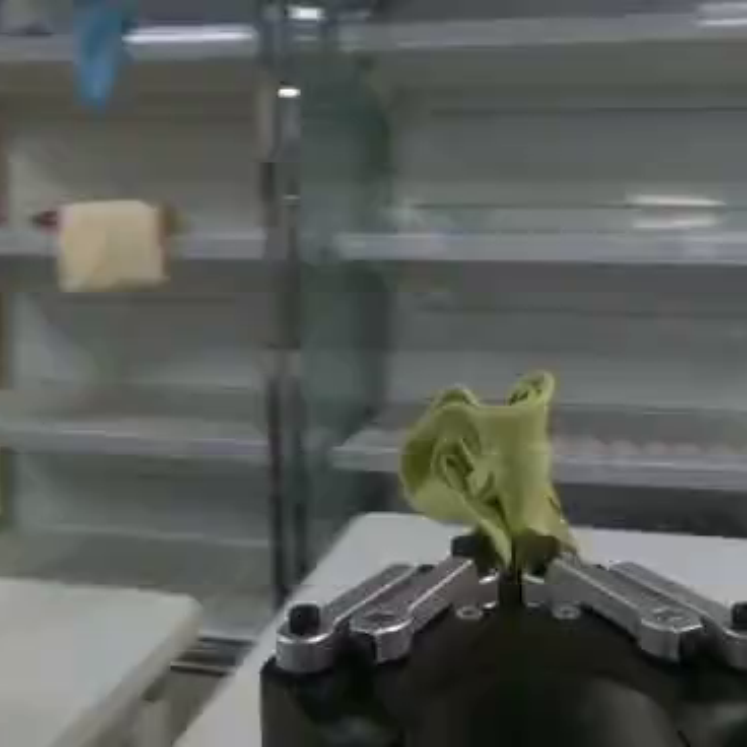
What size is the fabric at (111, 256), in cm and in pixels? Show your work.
Real size ≈ 15.2 cm
Edges: (109, 201), (113, 288)
Apparent size = √((113 − 109)² + (288 − 201)²) = 87 px
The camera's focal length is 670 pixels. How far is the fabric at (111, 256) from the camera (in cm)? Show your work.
Distance = focal length × real size ÷ apparent size = 670 × 15.2 ÷ 87 = 117.1 cm
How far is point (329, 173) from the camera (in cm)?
114.2
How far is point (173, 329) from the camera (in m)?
1.582
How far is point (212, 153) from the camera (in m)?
1.507
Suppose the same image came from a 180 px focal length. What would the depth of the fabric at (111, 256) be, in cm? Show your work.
Distance = focal length × real size ÷ apparent size = 180 × 15.2 ÷ 87 = 31.4 cm
